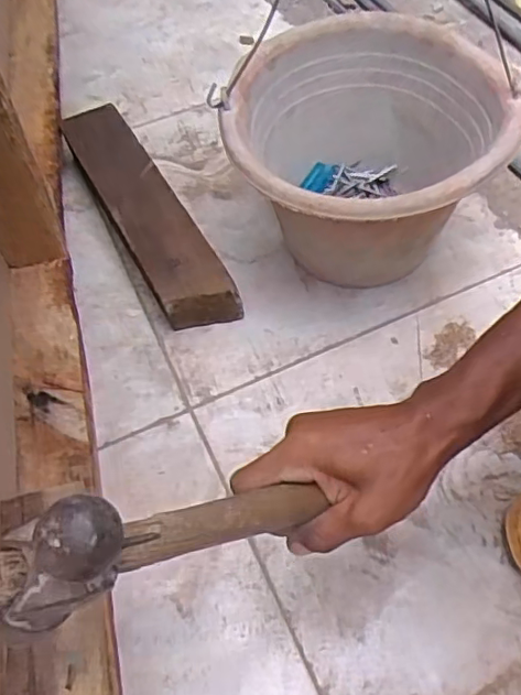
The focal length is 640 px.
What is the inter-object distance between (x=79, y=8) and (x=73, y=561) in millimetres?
963

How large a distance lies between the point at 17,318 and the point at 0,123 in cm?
17.2

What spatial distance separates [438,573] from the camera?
476 mm

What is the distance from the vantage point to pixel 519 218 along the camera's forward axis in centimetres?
65.8

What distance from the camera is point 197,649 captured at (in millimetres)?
463

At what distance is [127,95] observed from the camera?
2.753ft

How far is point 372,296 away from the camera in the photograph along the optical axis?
617 mm

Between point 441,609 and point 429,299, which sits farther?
point 429,299

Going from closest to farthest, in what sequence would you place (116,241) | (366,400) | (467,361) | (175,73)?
(467,361)
(366,400)
(116,241)
(175,73)

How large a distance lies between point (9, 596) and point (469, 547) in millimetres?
344

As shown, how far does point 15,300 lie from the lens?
60.9 centimetres

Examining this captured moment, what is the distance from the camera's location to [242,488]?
35.2 cm

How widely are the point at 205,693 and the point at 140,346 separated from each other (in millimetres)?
302

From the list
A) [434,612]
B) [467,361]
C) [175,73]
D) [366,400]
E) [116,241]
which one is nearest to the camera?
[467,361]

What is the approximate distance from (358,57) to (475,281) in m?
0.243

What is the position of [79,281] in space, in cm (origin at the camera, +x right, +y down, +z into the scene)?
(-18.5, -6.8, 66.8)

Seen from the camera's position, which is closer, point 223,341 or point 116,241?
point 223,341

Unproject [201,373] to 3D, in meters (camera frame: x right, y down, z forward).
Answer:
(-0.054, 0.024, 0.591)

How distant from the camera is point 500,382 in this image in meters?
0.352

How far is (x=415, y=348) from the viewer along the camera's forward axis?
0.585 meters

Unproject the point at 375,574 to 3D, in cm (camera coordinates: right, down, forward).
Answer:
(8.6, 17.0, 47.8)

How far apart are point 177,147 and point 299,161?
183 mm
